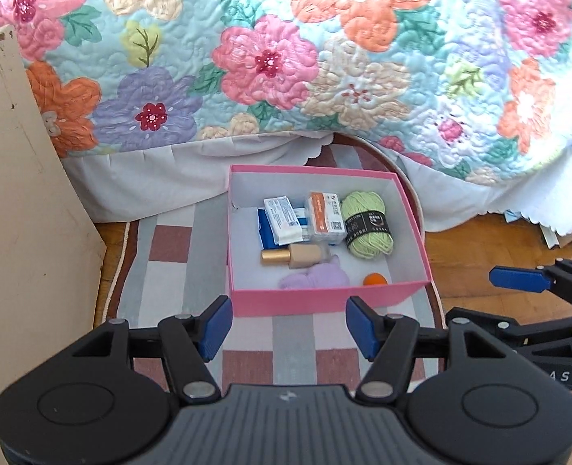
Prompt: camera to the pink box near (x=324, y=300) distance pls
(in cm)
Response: 39.3 centimeters

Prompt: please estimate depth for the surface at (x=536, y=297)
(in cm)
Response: 55.4 centimeters

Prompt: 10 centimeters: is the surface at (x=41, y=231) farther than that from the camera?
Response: yes

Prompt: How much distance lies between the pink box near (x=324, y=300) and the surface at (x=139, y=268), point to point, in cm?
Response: 28.9 centimeters

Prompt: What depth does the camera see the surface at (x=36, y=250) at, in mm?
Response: 240 millimeters

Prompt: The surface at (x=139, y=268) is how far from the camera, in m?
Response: 0.438 meters

